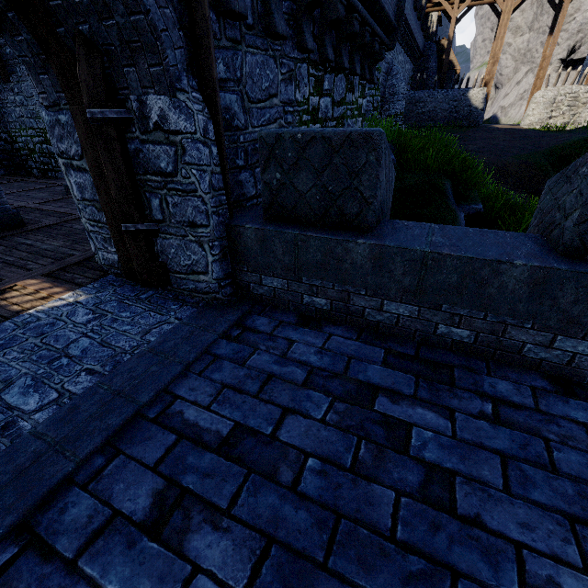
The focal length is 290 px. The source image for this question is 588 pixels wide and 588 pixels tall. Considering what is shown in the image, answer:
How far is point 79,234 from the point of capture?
6.63 meters

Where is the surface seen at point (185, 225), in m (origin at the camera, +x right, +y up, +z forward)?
(-1.28, 0.80, 3.45)

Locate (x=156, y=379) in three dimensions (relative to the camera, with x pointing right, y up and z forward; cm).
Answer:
(-127, -80, 272)

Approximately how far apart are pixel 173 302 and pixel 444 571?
3648mm

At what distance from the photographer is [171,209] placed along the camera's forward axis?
11.2 feet

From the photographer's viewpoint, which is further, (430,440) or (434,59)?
(434,59)

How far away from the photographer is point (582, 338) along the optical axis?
8.30ft

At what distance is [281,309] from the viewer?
383 centimetres

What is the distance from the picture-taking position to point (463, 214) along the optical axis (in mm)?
7613

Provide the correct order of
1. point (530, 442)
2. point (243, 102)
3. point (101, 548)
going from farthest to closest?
point (243, 102)
point (530, 442)
point (101, 548)

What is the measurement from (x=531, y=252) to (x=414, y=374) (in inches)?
59.9

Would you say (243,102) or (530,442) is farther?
(243,102)

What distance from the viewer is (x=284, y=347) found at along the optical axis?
10.4ft

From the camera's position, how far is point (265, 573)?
156 cm

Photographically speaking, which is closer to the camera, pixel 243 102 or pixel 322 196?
pixel 322 196

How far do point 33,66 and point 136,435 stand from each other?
4.10m

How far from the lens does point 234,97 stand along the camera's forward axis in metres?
3.59

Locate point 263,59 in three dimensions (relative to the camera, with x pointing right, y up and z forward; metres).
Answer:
(-0.41, 3.15, 3.95)

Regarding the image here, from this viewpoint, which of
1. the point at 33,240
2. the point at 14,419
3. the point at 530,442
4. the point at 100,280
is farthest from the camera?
the point at 33,240

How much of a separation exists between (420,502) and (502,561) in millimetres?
444

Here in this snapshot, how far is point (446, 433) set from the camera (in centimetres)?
227

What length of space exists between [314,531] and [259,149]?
341cm

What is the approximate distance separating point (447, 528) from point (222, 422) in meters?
1.65
